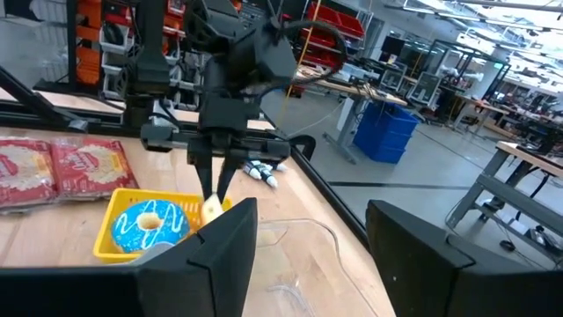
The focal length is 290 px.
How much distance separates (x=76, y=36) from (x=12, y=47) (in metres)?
1.161

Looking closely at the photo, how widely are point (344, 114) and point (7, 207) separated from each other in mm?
3244

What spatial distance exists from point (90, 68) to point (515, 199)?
3373 mm

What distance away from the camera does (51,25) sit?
200.7cm

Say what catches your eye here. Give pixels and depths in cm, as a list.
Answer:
- blue bin (386, 132): 306.0 cm

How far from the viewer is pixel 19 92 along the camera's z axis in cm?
47.4

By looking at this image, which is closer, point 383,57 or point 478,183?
point 478,183

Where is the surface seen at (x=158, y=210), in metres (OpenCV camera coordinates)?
(-0.151, 0.062, 0.345)

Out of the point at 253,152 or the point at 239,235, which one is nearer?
the point at 239,235

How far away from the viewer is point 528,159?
200.3cm

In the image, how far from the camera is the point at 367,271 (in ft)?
1.480

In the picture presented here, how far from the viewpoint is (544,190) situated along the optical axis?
2516mm

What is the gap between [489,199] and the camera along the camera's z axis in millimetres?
2536

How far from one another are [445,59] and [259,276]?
5902 millimetres

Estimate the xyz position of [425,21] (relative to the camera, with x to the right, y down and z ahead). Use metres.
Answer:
(2.525, -2.450, 4.987)

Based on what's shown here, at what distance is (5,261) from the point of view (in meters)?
0.297

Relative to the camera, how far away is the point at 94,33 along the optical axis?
2.050 metres

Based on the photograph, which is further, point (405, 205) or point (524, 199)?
point (405, 205)
